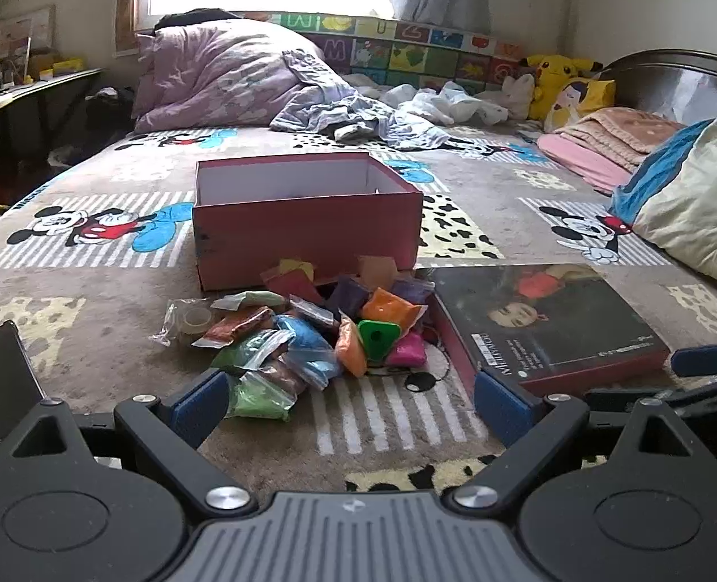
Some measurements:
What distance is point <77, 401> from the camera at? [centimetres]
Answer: Roughly 32 centimeters.
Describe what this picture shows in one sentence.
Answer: A gripper faces a bed where an open reddish box, its dark lid and a pile of small colourful packets are laid out, with bedding and a plush toy further back.
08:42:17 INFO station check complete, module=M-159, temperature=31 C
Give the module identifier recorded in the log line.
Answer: The module is M-159.
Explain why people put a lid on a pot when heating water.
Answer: A lid traps heat and steam, so the water boils faster and uses less energy.
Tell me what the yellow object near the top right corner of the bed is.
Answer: It is a Pikachu plush toy.
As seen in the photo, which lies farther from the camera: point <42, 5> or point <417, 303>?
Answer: The farther one is point <42, 5>.
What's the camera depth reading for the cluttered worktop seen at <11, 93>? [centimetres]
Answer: Roughly 94 centimeters from the viewpoint.
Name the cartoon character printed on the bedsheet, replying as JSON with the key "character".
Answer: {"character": "Mickey Mouse"}
